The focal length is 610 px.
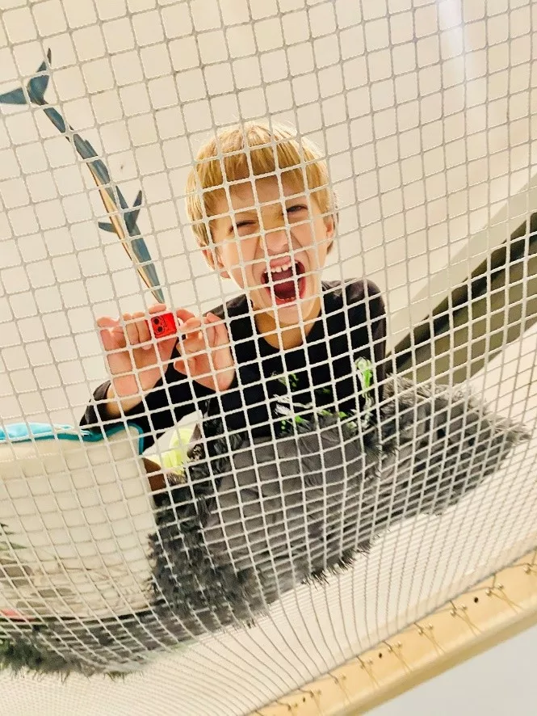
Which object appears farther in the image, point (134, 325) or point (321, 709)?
point (321, 709)

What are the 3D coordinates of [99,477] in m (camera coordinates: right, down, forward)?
(-0.10, 0.07, 0.35)

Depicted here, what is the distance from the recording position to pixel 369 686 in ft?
2.30

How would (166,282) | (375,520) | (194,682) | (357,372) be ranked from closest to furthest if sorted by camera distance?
(166,282)
(357,372)
(375,520)
(194,682)

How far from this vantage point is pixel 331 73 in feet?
1.64

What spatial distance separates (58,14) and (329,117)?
277 mm

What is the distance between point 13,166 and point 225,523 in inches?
14.6

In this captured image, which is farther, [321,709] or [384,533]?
[321,709]

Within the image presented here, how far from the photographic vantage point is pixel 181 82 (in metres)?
0.56

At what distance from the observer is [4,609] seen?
0.40 meters

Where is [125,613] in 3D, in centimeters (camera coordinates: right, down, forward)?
(-10, 18, 43)

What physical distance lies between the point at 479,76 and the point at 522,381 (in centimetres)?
21

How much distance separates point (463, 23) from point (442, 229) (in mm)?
282

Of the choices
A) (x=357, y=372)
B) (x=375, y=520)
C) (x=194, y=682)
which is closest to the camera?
(x=357, y=372)

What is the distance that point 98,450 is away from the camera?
0.34 meters

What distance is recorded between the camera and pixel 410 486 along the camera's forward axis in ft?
1.44

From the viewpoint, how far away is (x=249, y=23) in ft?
0.89

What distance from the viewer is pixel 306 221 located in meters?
0.30

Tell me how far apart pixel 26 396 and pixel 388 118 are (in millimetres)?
402

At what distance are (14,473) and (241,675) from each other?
0.42 m

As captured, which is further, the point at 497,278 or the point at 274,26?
the point at 274,26

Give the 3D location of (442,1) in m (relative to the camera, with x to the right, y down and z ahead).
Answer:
(0.09, -0.18, 0.30)

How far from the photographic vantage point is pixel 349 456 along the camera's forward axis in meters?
0.40
